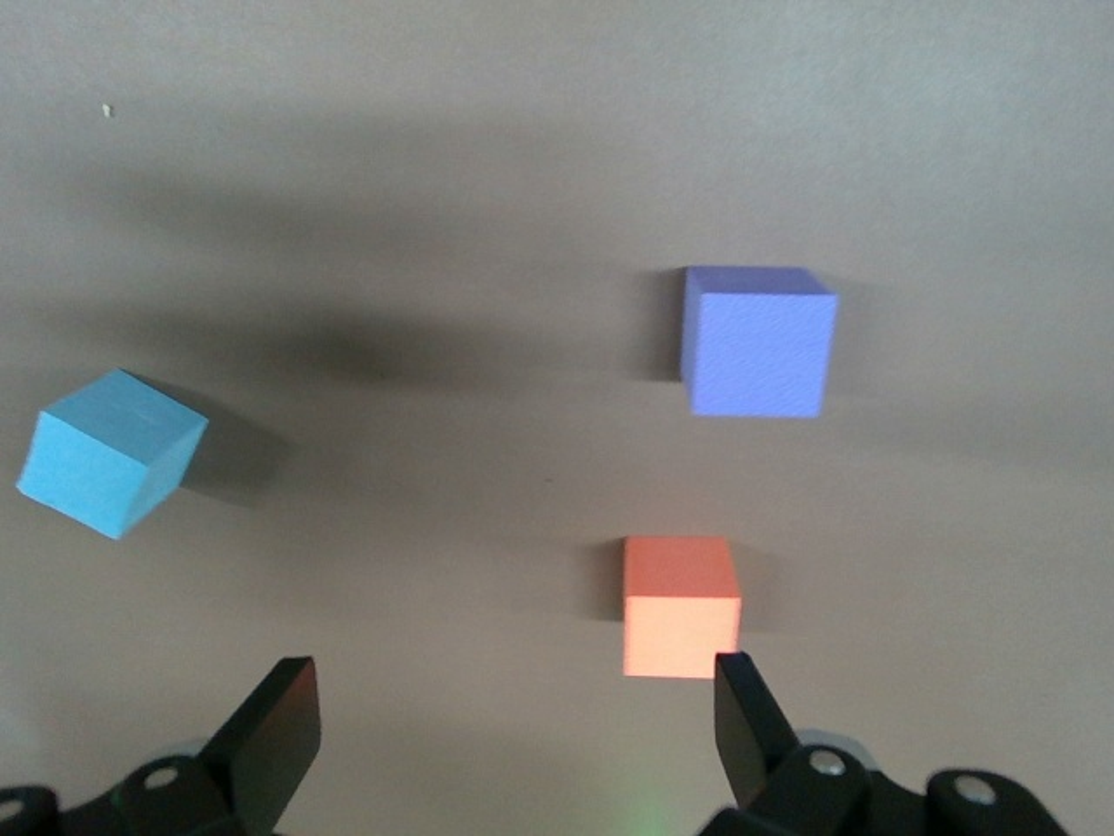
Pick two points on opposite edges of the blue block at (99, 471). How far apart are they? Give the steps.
Physical span ≈ 8.5 cm
Opposite edges: (75, 520), (143, 383)
Span in the image = √((143 - 75)² + (520 - 383)²) = 153 px
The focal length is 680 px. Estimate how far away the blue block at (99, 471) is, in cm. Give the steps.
Distance from the camera = focal length × physical span / span in the image = 680 × 8.5 / 153 = 37.8 cm
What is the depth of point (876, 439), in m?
0.388
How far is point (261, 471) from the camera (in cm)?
42.5
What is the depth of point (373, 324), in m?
0.379
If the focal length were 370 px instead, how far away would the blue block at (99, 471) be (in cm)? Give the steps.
Distance from the camera = focal length × physical span / span in the image = 370 × 8.5 / 153 = 20.6 cm
